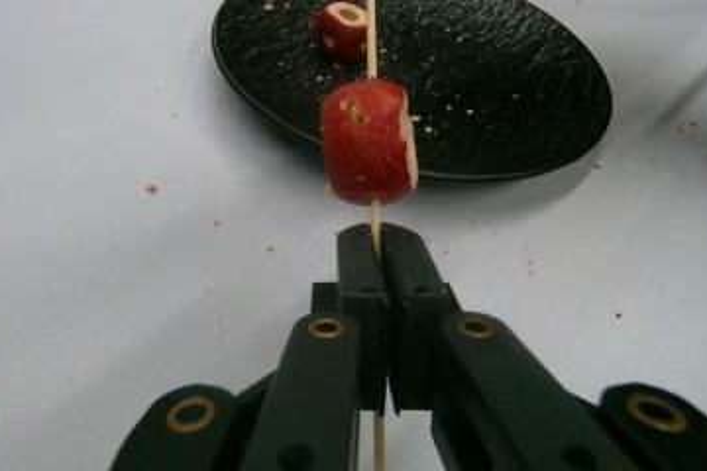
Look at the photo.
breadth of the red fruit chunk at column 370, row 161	1.9 centimetres
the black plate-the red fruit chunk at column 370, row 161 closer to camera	the red fruit chunk
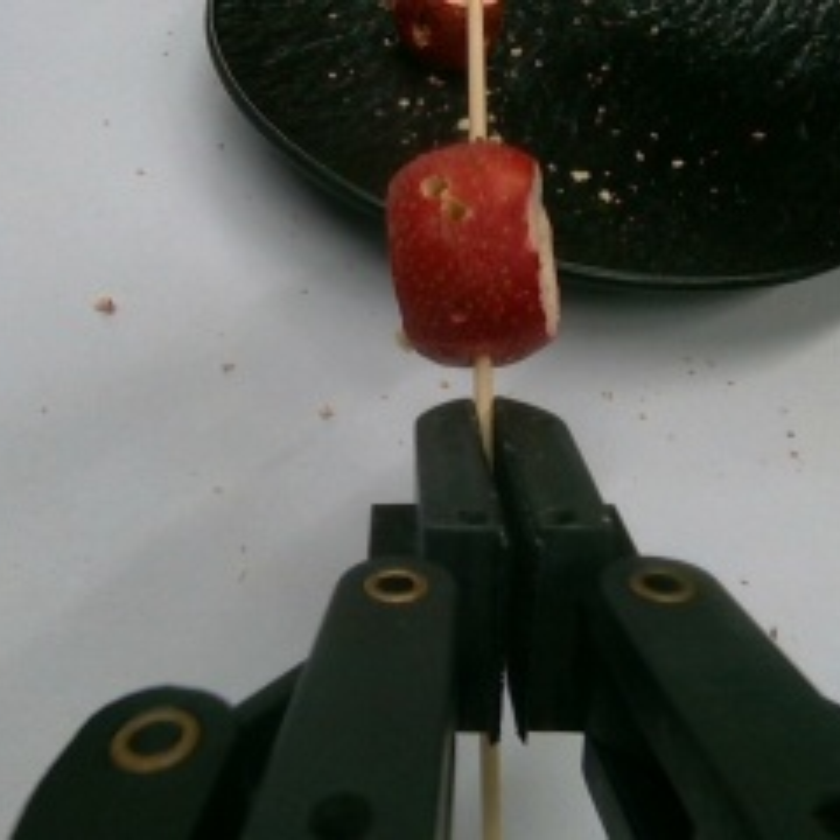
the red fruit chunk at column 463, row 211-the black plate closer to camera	the red fruit chunk
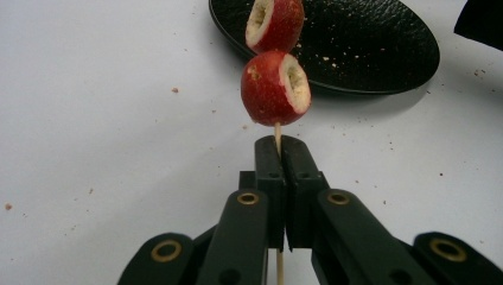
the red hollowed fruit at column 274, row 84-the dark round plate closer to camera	the red hollowed fruit
